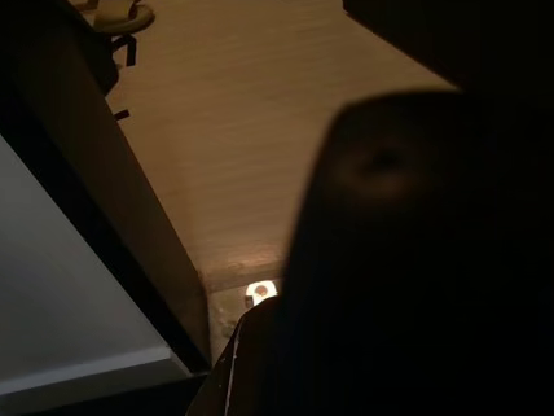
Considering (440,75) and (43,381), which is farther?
(440,75)

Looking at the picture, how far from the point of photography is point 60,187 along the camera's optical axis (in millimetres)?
506

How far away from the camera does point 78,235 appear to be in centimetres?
56.9

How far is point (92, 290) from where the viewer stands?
66.1 cm

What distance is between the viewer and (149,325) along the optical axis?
76.1cm

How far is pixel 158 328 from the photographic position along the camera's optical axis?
0.752m

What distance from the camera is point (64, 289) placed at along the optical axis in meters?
0.647

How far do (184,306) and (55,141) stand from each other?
0.408 meters

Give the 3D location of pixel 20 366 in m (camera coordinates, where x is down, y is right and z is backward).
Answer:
(0.238, -0.386, -0.790)

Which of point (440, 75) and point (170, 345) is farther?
point (440, 75)

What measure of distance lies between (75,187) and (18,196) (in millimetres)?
55

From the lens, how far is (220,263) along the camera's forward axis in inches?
40.38

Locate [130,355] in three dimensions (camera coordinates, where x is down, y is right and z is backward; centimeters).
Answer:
(23.1, -23.0, -81.9)

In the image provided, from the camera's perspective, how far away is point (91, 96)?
0.612 meters

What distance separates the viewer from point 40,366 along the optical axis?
801mm

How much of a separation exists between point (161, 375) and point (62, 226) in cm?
40.4

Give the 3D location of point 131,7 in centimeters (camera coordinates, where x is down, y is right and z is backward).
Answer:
(-61.0, -44.2, -159.8)

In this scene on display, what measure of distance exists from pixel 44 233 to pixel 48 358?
1.040 feet

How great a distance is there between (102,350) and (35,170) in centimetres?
40.5

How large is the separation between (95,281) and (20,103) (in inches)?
11.10
